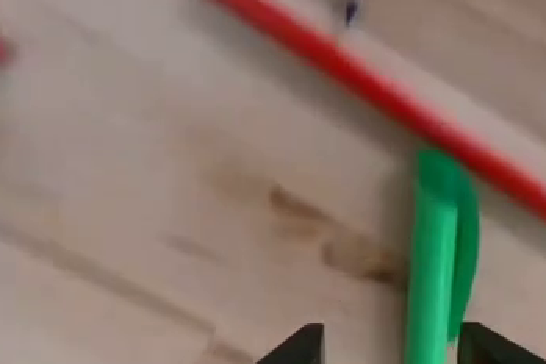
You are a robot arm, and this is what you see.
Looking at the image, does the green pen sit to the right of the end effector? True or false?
true

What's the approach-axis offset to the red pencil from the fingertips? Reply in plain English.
It's 1.5 inches.

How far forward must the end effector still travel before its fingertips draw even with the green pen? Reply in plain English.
1.2 inches from the fingertips.

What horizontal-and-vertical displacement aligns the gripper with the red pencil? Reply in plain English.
Move 0.1 inches to the left and 1.9 inches up to align with the red pencil.

